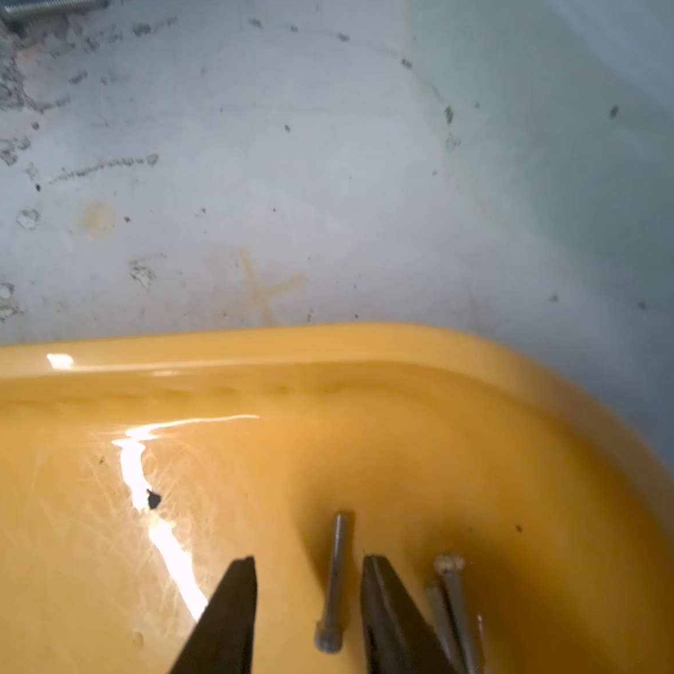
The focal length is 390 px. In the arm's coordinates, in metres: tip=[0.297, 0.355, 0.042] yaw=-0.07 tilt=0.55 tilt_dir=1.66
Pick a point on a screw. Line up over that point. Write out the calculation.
Screw: at (329, 631)
Spot straight below the gripper: (309, 533)
Error right in the picture ≈ 0.006 m
Error up in the picture ≈ -0.026 m
Picture right, in the arm's axes = (cos(yaw), sin(yaw)) = (cos(-0.07), sin(-0.07)) = (0.998, -0.070)
Picture up, in the arm's axes = (-sin(yaw), cos(yaw)) = (0.070, 0.998)
Move = error right × picture right + error up × picture up = 0.006 × (0.998, -0.070) + (-0.026) × (0.070, 0.998) = (0.004, -0.026) m
Target = tip + move = (0.297, 0.355) + (0.004, -0.026) = (0.301, 0.329) m
Length of the move = √(0.004² + (-0.026)²) = 0.026 m
Already lined up (within 0.02 m)? 0.026 ≥ 0.02, so no
